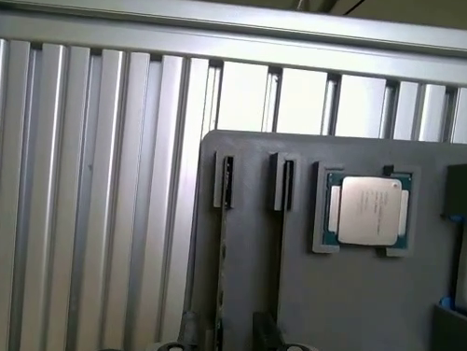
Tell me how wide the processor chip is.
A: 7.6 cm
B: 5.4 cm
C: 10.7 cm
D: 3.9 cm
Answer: D: 3.9 cm
